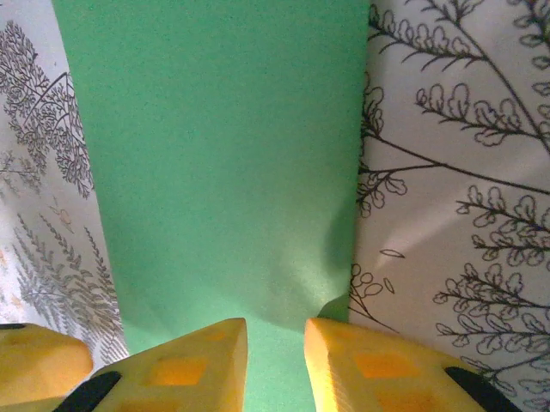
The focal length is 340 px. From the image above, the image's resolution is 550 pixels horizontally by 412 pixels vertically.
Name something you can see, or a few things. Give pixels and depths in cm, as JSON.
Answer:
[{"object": "green sheet", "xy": [223, 154], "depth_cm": 8.5}]

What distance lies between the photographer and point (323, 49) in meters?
0.063

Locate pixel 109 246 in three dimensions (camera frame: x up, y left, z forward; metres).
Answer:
(-0.017, 0.069, 0.137)

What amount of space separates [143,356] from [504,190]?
0.247 ft

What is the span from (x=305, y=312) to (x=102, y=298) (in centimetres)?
11.7

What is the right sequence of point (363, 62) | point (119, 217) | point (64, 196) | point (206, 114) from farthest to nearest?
point (64, 196), point (119, 217), point (206, 114), point (363, 62)

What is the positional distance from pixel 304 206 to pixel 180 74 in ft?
0.151

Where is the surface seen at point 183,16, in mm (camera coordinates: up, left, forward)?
(44, 22, 78)

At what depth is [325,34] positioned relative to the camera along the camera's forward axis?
0.203 ft

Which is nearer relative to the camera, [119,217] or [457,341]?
[457,341]

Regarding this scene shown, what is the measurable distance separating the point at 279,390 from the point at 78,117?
11.6 cm

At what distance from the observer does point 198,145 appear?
8.9cm

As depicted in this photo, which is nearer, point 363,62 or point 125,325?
point 363,62

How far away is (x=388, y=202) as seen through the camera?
0.221 feet

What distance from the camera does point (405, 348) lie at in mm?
71

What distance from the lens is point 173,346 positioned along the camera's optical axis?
0.242 feet

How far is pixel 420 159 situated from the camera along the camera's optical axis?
6.1 centimetres

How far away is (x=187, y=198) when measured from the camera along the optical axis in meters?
0.098
